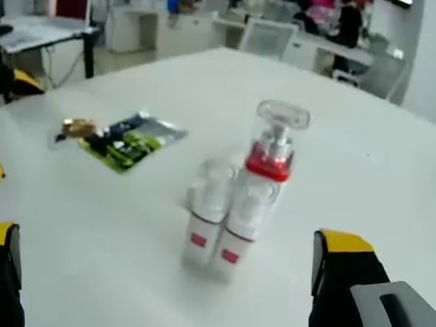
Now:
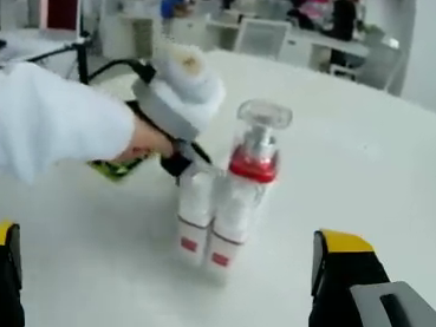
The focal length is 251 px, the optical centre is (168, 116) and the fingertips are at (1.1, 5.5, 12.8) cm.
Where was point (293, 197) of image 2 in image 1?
[300, 199]
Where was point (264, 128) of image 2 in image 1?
[282, 127]
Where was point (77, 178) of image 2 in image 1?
[82, 169]
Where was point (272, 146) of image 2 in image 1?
[289, 146]
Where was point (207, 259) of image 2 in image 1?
[216, 255]
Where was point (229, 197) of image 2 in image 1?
[245, 194]
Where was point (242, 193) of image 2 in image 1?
[258, 190]
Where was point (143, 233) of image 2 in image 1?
[150, 227]
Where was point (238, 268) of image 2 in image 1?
[247, 265]
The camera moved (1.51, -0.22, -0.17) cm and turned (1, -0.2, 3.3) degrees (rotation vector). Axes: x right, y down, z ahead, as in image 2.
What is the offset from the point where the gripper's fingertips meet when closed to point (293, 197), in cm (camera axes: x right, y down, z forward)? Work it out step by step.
Same point in image 1: (300, 199)
Lens distortion: too large to triangulate
Estimated depth ≈ 30.4 cm
Right of the camera ≈ 17.4 cm
Down from the camera ≈ 11.3 cm
From the fingertips = (right, down, depth) − fingertips = (17.4, 11.3, 30.4) − (1.1, 5.5, 12.8) = (16.3, 5.8, 17.6) cm
Between the fingers? no
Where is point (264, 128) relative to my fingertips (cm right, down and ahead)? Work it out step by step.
Same point in image 1: (282, 127)
Lens distortion: too large to triangulate
Estimated depth ≈ 16.2 cm
Right of the camera ≈ 6.5 cm
Down from the camera ≈ 0.8 cm
From the fingertips = (right, down, depth) − fingertips = (6.5, 0.8, 16.2) − (1.1, 5.5, 12.8) = (5.4, -4.7, 3.4) cm
Between the fingers? no
